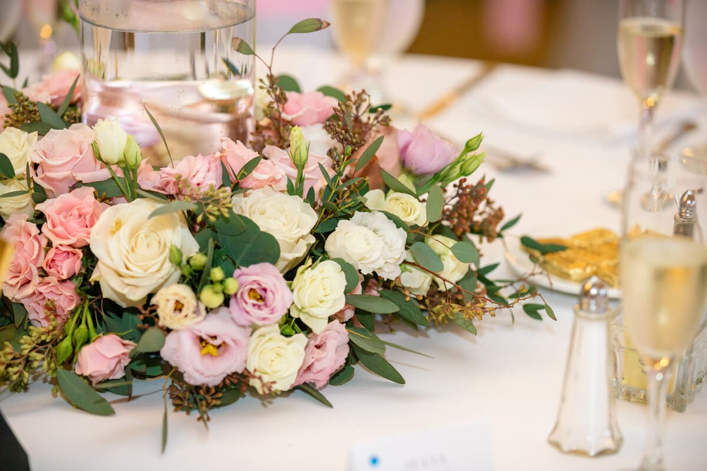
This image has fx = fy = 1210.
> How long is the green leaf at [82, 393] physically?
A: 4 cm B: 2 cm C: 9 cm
A
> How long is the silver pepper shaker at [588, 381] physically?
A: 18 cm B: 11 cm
B
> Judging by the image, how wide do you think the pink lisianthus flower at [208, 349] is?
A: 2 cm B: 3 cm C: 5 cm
C
